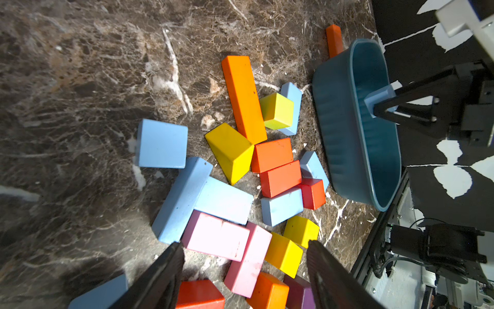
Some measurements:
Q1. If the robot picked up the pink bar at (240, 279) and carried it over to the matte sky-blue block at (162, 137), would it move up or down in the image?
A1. up

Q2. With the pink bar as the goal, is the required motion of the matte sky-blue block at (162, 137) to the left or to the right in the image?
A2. right

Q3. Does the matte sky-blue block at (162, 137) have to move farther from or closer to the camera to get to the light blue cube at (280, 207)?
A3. farther

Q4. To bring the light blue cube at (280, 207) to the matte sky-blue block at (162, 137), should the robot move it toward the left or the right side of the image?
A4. left

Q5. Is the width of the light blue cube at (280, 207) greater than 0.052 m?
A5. no

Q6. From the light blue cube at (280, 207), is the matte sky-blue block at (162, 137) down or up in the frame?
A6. up

